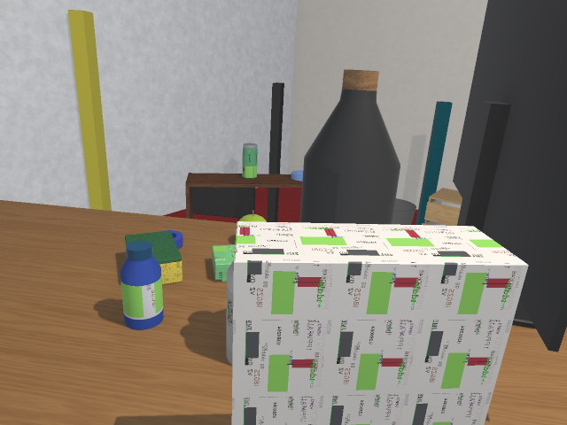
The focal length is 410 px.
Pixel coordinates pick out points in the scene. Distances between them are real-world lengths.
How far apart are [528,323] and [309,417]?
0.418 metres

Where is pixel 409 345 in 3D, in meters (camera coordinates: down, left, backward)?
(0.081, -0.076, -0.246)

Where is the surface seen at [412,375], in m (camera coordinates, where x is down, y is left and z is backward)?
(0.102, -0.080, -0.254)

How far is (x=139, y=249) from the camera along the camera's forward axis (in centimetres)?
47.4

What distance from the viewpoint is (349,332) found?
0.239 metres

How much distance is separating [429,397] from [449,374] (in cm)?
2.1

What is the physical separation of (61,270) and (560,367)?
0.684m

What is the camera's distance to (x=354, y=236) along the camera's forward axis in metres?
0.259

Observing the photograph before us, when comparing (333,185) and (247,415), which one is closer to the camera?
(247,415)

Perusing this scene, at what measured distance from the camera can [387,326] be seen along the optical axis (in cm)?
24.0

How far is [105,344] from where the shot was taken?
46.6 centimetres

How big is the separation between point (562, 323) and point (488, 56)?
54.3 cm

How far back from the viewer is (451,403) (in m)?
0.264

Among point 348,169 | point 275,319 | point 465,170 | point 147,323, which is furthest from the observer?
point 465,170

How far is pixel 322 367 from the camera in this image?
24.6 cm

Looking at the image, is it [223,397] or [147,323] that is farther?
[147,323]

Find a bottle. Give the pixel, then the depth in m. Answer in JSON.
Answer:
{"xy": [142, 287], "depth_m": 0.477}

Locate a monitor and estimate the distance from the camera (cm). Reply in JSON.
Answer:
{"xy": [521, 152], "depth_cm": 47.9}

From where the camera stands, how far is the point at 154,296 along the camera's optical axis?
490 mm
